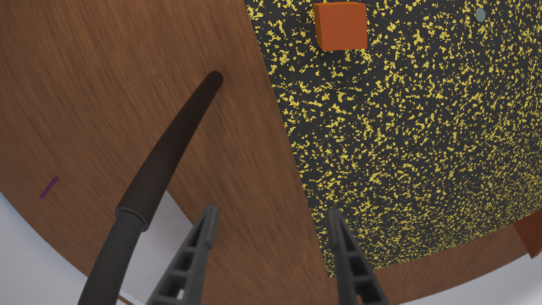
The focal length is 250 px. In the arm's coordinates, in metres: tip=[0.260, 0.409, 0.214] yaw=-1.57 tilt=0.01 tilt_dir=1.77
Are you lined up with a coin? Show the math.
Coin: at (480, 14)
Going straight down, the gripper lands at: (279, 52)
Error right in the picture ≈ 0.285 m
Error up in the picture ≈ 0.101 m
Picture right, in the arm's axes = (cos(yaw), sin(yaw)) = (cos(-1.57), sin(-1.57)) = (0.001, -1.000)
Picture up, in the arm's axes = (-sin(yaw), cos(yaw)) = (1.000, 0.001)
Move = error right × picture right + error up × picture up = 0.285 × (0.001, -1.000) + 0.101 × (1.000, 0.001) = (0.101, -0.285) m
Goal = tip + move = (0.260, 0.409) + (0.101, -0.285) = (0.361, 0.124) m
Length of the move = √(0.101² + (-0.285)²) = 0.302 m
Lined up (within 0.02 m)? 0.302 ≥ 0.02, so no
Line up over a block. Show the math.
Block: at (340, 25)
Going straight down, the gripper lands at: (279, 52)
Error right in the picture ≈ 0.062 m
Error up in the picture ≈ 0.046 m
Picture right, in the arm's axes = (cos(yaw), sin(yaw)) = (cos(-1.57), sin(-1.57)) = (0.001, -1.000)
Picture up, in the arm's axes = (-sin(yaw), cos(yaw)) = (1.000, 0.001)
Move = error right × picture right + error up × picture up = 0.062 × (0.001, -1.000) + 0.046 × (1.000, 0.001) = (0.046, -0.062) m
Goal = tip + move = (0.260, 0.409) + (0.046, -0.062) = (0.306, 0.347) m
Length of the move = √(0.046² + (-0.062)²) = 0.077 m
Lined up already (within 0.02 m)? 0.077 ≥ 0.02, so no
